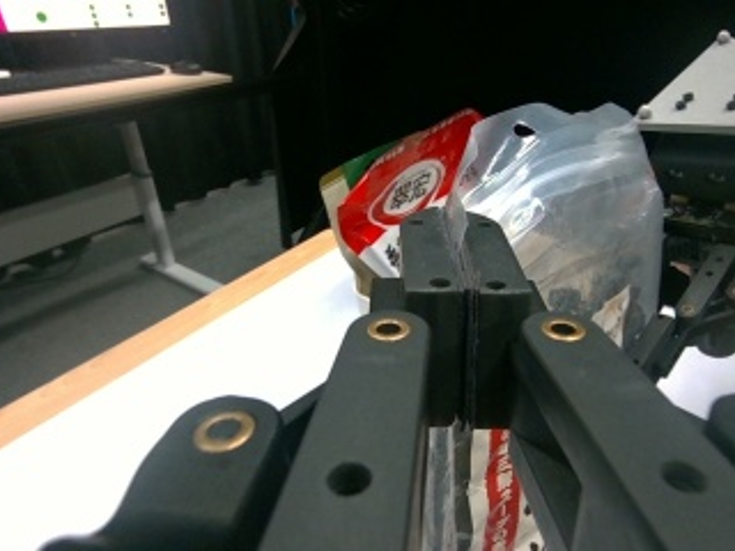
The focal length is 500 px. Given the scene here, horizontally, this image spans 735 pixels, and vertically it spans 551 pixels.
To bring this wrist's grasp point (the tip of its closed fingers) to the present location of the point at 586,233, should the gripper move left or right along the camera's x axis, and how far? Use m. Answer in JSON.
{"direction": "right", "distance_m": 0.055}

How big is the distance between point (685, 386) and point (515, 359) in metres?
0.44

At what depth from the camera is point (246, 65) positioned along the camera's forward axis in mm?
2537

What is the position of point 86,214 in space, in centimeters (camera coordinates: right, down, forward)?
(-93.4, -20.4, 175.6)

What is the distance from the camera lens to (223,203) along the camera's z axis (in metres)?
2.62

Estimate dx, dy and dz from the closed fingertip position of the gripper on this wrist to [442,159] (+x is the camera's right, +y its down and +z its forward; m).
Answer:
(0.054, -0.101, 0.344)

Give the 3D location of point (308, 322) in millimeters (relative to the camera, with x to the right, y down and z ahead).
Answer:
(-61, 50, 538)

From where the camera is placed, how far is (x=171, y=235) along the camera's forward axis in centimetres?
231.0

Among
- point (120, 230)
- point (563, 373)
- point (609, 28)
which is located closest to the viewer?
point (563, 373)

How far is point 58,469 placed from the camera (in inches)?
15.40

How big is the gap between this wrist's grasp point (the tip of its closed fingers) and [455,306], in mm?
24

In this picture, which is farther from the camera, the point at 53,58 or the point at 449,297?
the point at 53,58

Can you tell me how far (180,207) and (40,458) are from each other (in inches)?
91.62

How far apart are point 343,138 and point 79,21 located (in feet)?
3.55

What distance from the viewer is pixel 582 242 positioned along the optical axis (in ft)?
0.50

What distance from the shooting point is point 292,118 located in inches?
58.56

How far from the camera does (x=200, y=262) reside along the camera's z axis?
2075mm

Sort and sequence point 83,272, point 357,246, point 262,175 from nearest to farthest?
1. point 357,246
2. point 83,272
3. point 262,175

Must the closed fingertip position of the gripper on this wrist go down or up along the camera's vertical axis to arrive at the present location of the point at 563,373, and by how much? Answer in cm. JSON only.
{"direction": "down", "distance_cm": 1.8}

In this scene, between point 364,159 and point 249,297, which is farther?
point 249,297

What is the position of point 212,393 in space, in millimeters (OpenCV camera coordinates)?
(-134, 104, 451)

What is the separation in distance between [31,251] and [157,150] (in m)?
0.86

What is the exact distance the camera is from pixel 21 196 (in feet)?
6.05

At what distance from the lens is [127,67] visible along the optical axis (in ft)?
5.00

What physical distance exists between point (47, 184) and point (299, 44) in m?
1.14

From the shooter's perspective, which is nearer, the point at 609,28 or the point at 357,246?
the point at 357,246

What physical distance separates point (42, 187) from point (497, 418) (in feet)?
7.13
